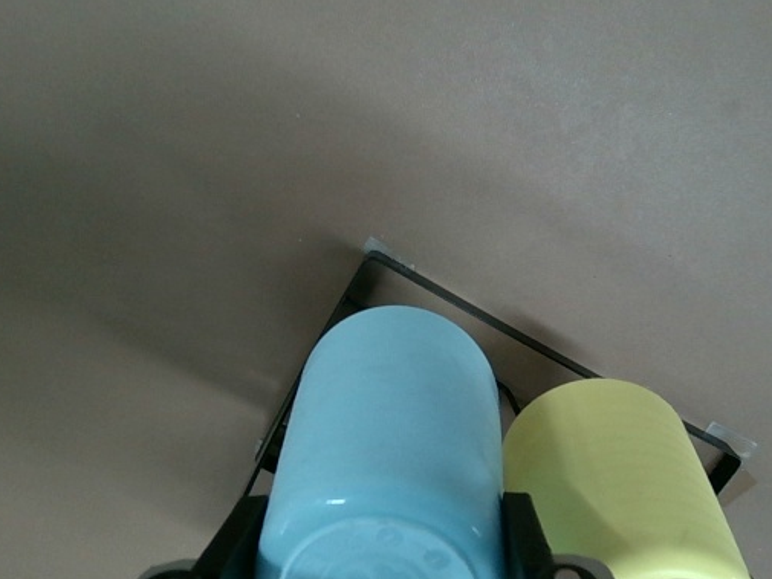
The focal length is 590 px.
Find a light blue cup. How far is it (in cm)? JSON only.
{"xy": [382, 550], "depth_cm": 12.3}
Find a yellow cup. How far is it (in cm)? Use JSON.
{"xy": [600, 451], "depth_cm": 20.2}
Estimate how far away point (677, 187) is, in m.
0.286
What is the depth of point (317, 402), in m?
0.159
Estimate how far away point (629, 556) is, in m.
0.169
